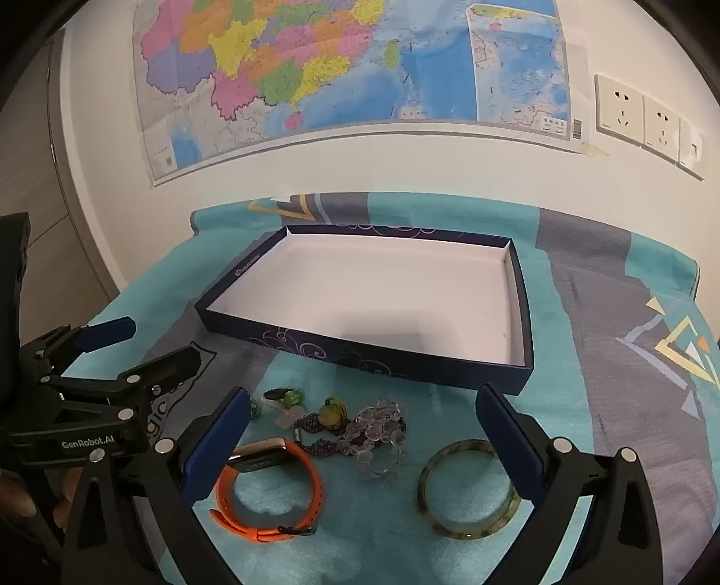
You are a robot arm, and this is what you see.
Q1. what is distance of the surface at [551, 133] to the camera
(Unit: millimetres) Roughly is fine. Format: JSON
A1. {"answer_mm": 242}

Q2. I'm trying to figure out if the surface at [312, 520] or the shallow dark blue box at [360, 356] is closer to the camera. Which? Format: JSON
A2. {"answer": "surface at [312, 520]"}

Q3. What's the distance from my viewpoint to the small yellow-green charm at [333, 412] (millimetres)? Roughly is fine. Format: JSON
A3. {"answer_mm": 166}

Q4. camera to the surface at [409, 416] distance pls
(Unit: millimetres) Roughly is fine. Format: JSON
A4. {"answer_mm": 169}

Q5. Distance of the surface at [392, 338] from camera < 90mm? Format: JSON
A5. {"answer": false}

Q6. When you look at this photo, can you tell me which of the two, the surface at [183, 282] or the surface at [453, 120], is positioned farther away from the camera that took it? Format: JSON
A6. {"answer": "surface at [183, 282]"}

